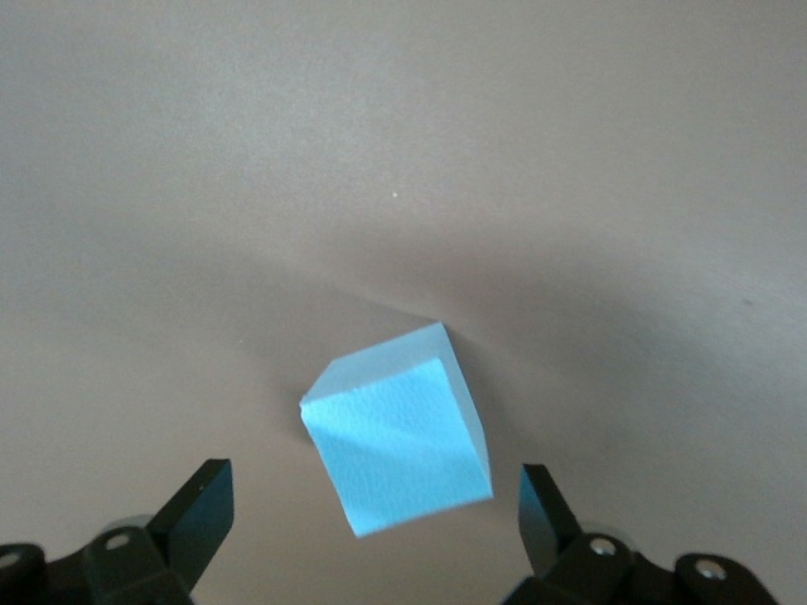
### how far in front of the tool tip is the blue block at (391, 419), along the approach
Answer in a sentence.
Looking down the gripper's axis, the fingertips are behind the blue block at (391, 419) by 0.012 meters.

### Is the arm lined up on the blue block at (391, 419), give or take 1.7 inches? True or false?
True.

